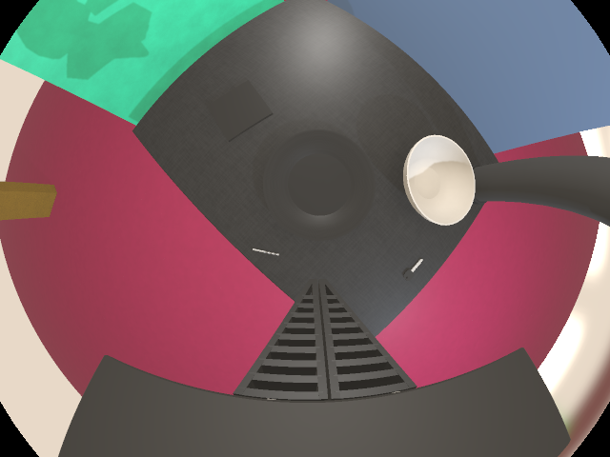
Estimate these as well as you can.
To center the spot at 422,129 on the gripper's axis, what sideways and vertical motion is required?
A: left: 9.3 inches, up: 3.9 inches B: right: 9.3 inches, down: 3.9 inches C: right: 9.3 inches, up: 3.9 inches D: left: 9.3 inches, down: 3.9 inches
C
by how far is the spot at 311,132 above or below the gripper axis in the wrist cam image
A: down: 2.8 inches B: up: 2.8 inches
B
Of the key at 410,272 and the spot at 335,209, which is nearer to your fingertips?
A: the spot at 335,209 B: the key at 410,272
A
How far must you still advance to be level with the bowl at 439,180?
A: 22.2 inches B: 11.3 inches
B
